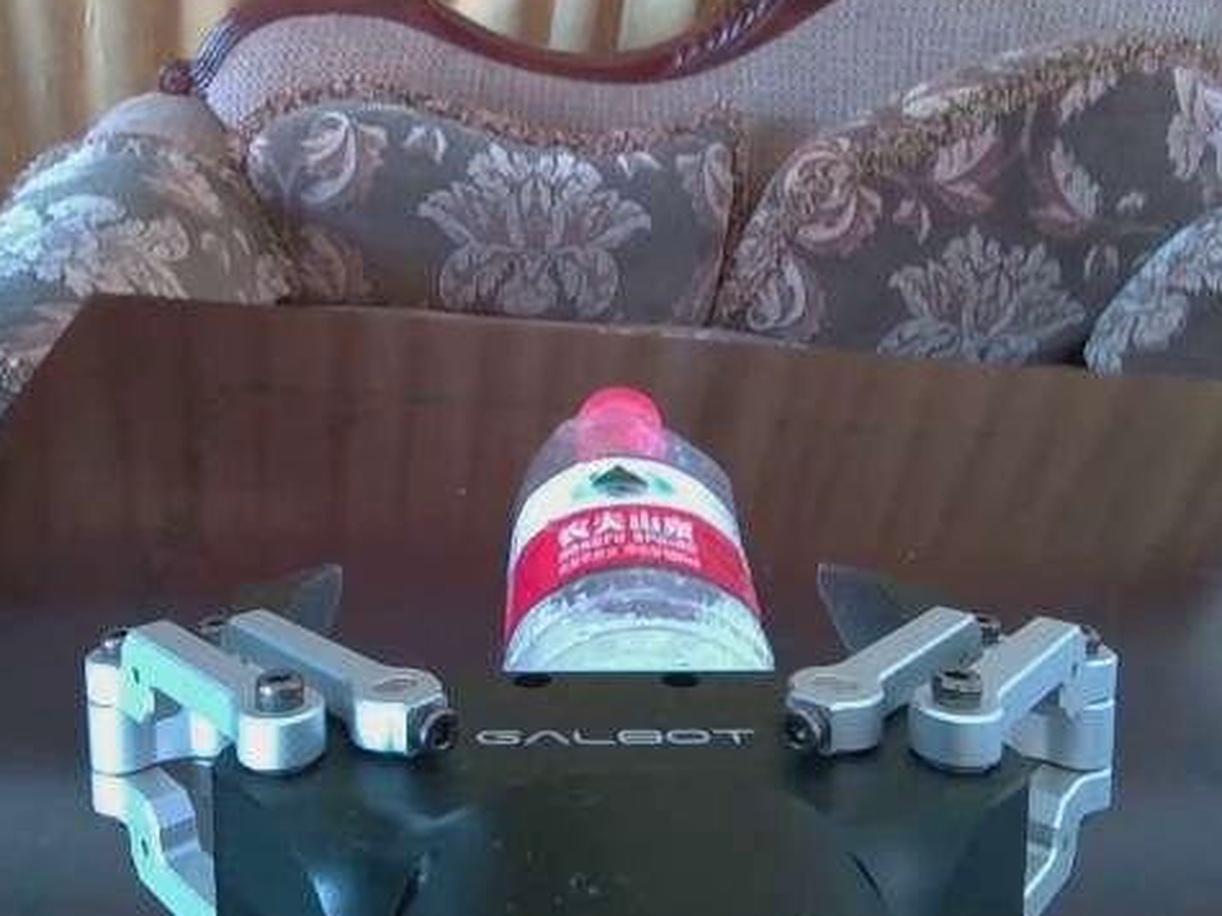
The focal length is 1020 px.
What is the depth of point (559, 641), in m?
0.225
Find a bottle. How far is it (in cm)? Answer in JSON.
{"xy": [626, 549], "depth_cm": 24.7}
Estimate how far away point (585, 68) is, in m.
1.579
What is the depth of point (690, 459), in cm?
30.4
